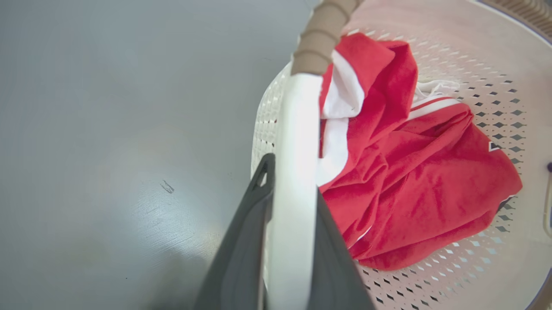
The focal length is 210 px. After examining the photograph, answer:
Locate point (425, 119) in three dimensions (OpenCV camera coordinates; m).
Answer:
(0.143, -0.027, 0.196)

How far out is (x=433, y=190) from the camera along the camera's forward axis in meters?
0.189

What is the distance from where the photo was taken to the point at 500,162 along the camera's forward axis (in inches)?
7.47

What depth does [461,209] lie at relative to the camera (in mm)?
180

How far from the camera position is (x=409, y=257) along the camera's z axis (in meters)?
0.192

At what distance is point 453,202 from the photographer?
183mm

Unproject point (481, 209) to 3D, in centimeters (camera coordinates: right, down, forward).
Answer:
(18.1, 5.4, 17.7)

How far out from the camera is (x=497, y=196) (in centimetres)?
17.8

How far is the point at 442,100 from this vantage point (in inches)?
7.68

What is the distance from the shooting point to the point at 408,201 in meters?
0.189

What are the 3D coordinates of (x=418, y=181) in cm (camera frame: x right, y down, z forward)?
(13.0, 3.1, 18.9)

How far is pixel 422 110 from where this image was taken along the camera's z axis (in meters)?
0.195
